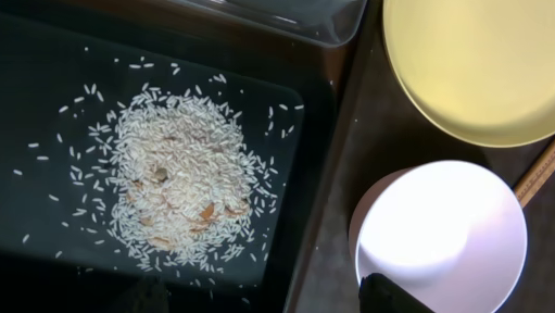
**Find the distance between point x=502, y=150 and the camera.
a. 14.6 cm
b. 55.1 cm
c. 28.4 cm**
c.

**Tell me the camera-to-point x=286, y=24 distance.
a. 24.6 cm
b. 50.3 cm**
a.

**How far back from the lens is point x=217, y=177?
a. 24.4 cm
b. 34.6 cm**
a.

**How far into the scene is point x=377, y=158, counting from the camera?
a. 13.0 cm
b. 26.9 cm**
b.

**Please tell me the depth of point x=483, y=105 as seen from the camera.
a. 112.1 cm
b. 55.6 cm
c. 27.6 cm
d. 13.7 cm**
c.

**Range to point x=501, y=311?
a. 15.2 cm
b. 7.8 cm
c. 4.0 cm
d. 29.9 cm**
d.

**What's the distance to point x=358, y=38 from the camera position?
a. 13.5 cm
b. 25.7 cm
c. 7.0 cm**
b.

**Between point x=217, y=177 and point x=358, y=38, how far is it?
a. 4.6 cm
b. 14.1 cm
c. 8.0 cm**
b.

